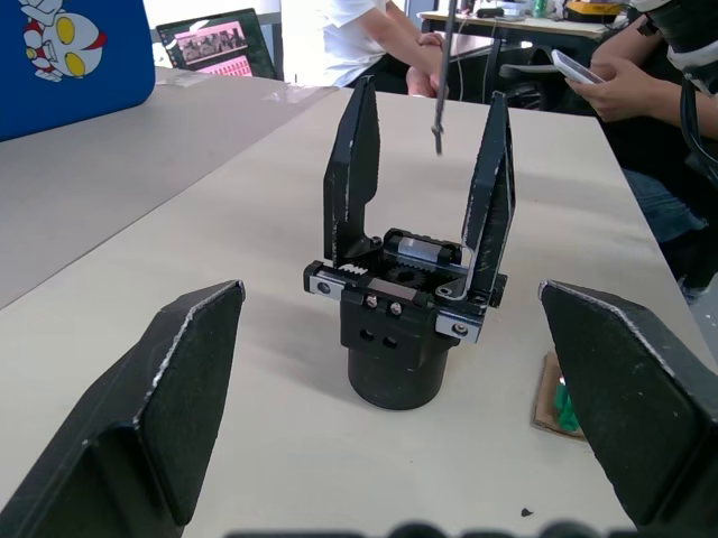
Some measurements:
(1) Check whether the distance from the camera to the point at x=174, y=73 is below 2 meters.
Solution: yes
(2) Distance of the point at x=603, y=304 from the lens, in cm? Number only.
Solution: 7.9
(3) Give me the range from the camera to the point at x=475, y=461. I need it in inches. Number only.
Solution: 7.4
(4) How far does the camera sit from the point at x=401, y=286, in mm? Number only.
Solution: 180
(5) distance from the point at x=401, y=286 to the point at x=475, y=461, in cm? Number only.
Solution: 8.2
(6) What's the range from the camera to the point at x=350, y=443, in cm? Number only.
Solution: 19.4
